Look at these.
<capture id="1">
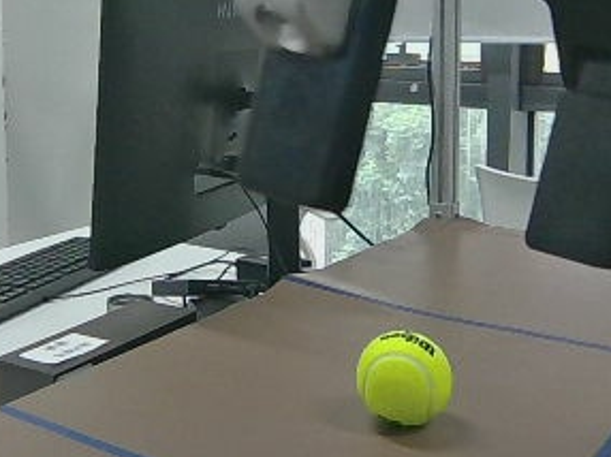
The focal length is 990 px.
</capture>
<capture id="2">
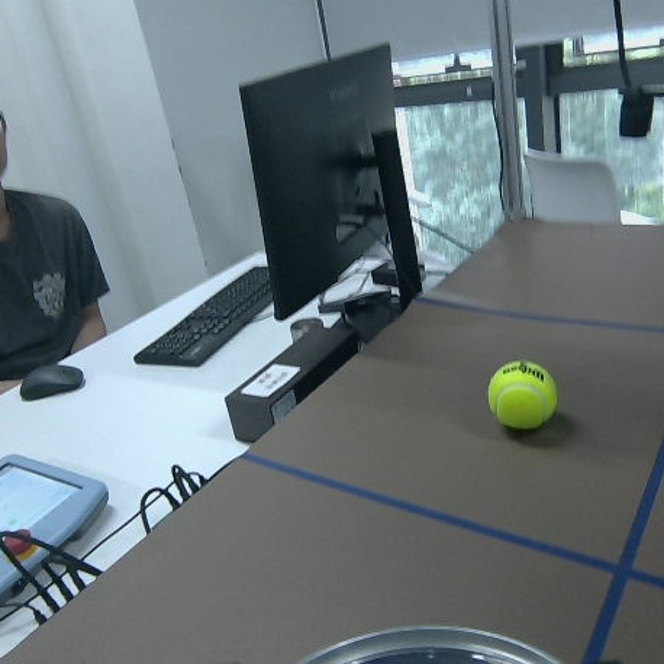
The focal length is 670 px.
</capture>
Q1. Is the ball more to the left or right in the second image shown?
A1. right

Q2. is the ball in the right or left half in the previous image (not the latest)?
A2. right

